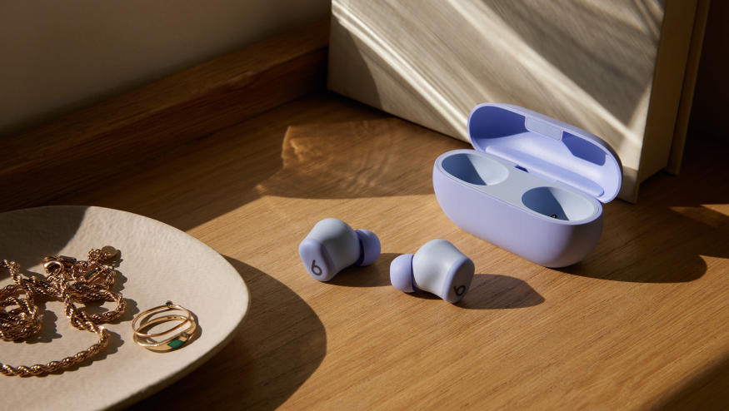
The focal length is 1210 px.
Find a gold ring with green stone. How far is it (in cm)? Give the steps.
Position in the image: (167, 334)
Edges: (134, 332), (197, 324)
Apparent size = √((197 - 134)² + (332 - 324)²) = 64 px
Actual size ≈ 2.1 cm
Distance from the camera = focal length × actual size / apparent size = 1210 × 2.1 / 64 = 39.7 cm
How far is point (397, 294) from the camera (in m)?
0.438
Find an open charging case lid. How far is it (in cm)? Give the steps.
Position in the image: (546, 148)
Edges: (468, 116), (621, 178)
Apparent size = √((621 - 468)² + (178 - 116)²) = 165 px
Actual size ≈ 6.5 cm
Distance from the camera = focal length × actual size / apparent size = 1210 × 6.5 / 165 = 47.7 cm
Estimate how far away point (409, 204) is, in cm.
48.8
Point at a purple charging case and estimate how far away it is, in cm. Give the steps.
Position in the image: (528, 184)
Edges: (440, 155), (601, 209)
Apparent size = √((601 - 440)² + (209 - 155)²) = 170 px
Actual size ≈ 6.4 cm
Distance from the camera = focal length × actual size / apparent size = 1210 × 6.4 / 170 = 45.6 cm
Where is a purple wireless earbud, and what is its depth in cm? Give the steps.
Position in the image: (434, 271)
Edges: (390, 269), (473, 273)
Apparent size = √((473 - 390)² + (273 - 269)²) = 83 px
Actual size ≈ 2.9 cm
Distance from the camera = focal length × actual size / apparent size = 1210 × 2.9 / 83 = 42.3 cm
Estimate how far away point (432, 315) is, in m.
0.428
